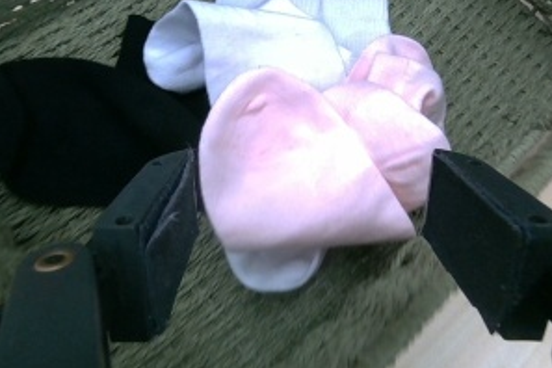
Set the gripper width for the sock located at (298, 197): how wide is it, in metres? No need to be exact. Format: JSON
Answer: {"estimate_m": 0.08}
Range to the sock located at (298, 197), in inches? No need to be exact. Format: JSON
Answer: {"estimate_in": 7}
